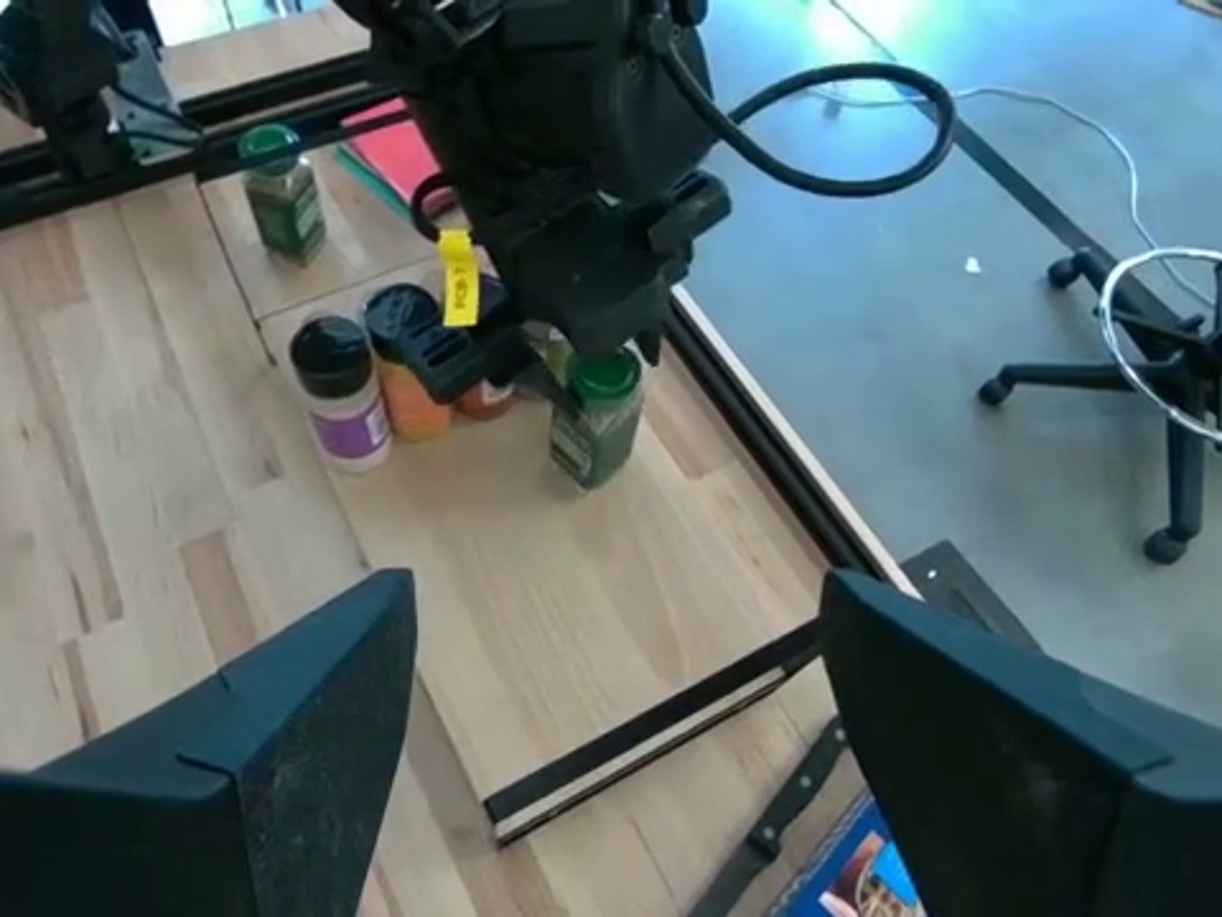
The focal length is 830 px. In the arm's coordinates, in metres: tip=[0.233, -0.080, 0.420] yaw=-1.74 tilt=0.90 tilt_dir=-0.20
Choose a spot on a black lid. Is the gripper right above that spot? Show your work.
Black lid: pixel (329, 347)
Where the gripper would land: (535, 872)
Gap right in the image ≈ -0.124 m
Gap up in the image ≈ 0.255 m
Image right, in the arm's axes = (cos(yaw), sin(yaw)) = (cos(-1.74), sin(-1.74)) = (-0.168, -0.986)
Image up, in the arm's axes = (-sin(yaw), cos(yaw)) = (0.986, -0.168)
Move = gap right × image right + gap up × image up = -0.124 × (-0.168, -0.986) + 0.255 × (0.986, -0.168) = (0.272, 0.079) m
New position = tip + move = (0.233, -0.080) + (0.272, 0.079) = (0.505, -0.001) m
Distance to move = √(0.272² + 0.079²) = 0.283 m
Lined up (within 0.02 m)? 0.283 ≥ 0.02, so no
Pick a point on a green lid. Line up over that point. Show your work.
Green lid: pixel (607, 378)
Where the gripper would land: (535, 872)
Gap right in the image ≈ 0.034 m
Gap up in the image ≈ 0.238 m
Image right, in the arm's axes = (cos(yaw), sin(yaw)) = (cos(-1.74), sin(-1.74)) = (-0.168, -0.986)
Image up, in the arm's axes = (-sin(yaw), cos(yaw)) = (0.986, -0.168)
Move = gap right × image right + gap up × image up = 0.034 × (-0.168, -0.986) + 0.238 × (0.986, -0.168) = (0.229, -0.074) m
New position = tip + move = (0.233, -0.080) + (0.229, -0.074) = (0.462, -0.154) m
Distance to move = √(0.229² + (-0.074)²) = 0.241 m
Lined up before the move (within 0.02 m)? 0.241 ≥ 0.02, so no
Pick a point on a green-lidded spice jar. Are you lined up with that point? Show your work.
Green-lidded spice jar: pixel (594, 431)
Where the gripper would land: (535, 872)
Gap right in the image ≈ 0.029 m
Gap up in the image ≈ 0.223 m
Image right, in the arm's axes = (cos(yaw), sin(yaw)) = (cos(-1.74), sin(-1.74)) = (-0.168, -0.986)
Image up, in the arm's axes = (-sin(yaw), cos(yaw)) = (0.986, -0.168)
Move = gap right × image right + gap up × image up = 0.029 × (-0.168, -0.986) + 0.223 × (0.986, -0.168) = (0.215, -0.066) m
New position = tip + move = (0.233, -0.080) + (0.215, -0.066) = (0.448, -0.146) m
Distance to move = √(0.215² + (-0.066)²) = 0.225 m
Lined up (within 0.02 m)? 0.225 ≥ 0.02, so no
